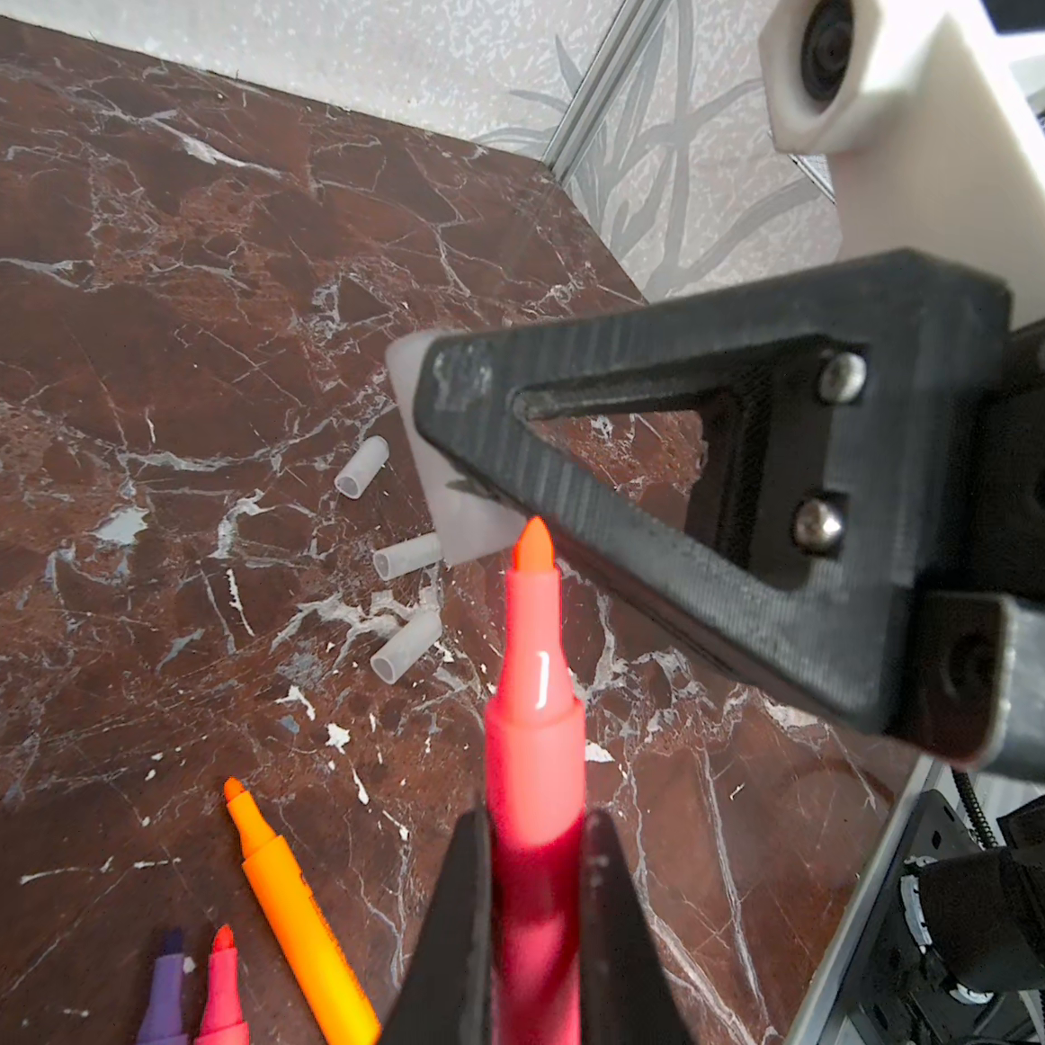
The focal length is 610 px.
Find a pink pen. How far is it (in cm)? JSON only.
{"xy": [533, 720], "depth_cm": 8.3}
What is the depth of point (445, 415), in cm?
9.3
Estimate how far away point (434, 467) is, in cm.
9.7
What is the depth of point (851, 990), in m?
0.319
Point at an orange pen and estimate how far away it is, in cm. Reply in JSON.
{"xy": [335, 997], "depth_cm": 20.0}
